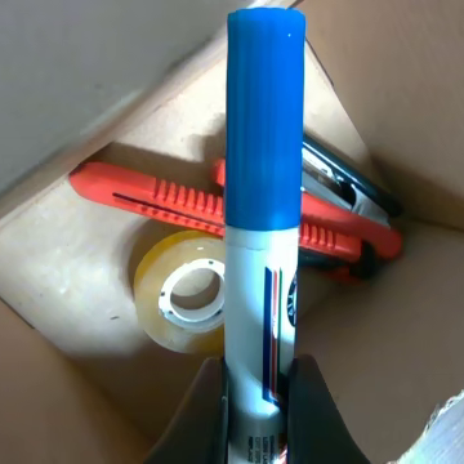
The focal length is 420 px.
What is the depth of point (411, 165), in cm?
20.1
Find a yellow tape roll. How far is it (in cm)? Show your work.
Pixel: (184, 329)
Edge pixels: (179, 232), (179, 351)
Size in the image = 351 - 232 = 119 px
Physical size ~ 5.5 cm
Depth = focal length * physical size / size in the image = 420 * 5.5 / 119 = 19.4 cm
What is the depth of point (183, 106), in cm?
19.0
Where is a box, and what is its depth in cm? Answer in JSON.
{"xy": [424, 107], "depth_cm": 16.5}
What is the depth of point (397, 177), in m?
0.22
